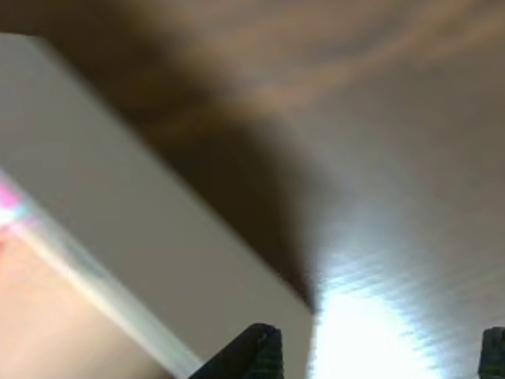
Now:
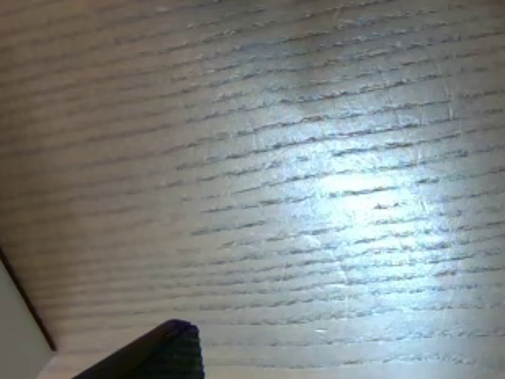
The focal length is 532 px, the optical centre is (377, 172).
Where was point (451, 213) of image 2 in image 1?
[415, 311]
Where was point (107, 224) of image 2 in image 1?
hidden
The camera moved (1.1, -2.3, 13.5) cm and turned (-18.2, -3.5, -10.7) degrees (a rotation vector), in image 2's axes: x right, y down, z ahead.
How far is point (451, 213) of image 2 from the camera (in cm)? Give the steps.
In image 1: (415, 311)
Lens distortion: small
Corrected for the turn = (415, 311) rotated by (18.2, 3.5, 10.7) degrees = (436, 148)
Parallax in y = 148 - 213 = -65 px
Pixels from centre = 148 - 172 = -24 px
Depth = (focal length * move down - pixels from centre * move ahead) / parallax = (532 * (-2.3) - (-24) * 13.5) / (-65) = (-1223.6 - (-324)) / (-65) = -899.6 / (-65) = 13.8 cm
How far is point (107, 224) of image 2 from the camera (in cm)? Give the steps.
In image 1: hidden, so can't triangulate
Depth by eye ~ 15.2 cm
